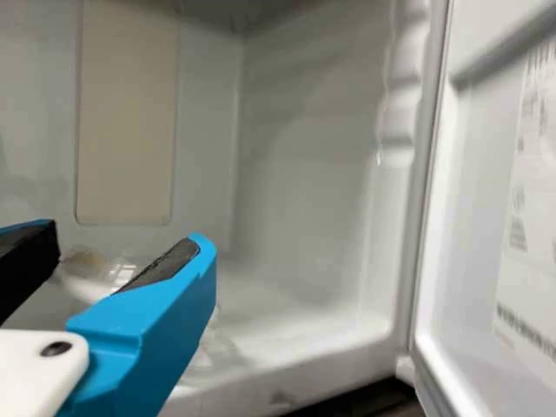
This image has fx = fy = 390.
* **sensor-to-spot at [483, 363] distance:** 173 mm
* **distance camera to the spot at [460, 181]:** 213 mm
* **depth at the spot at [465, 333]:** 194 mm
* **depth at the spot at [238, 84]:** 427 mm
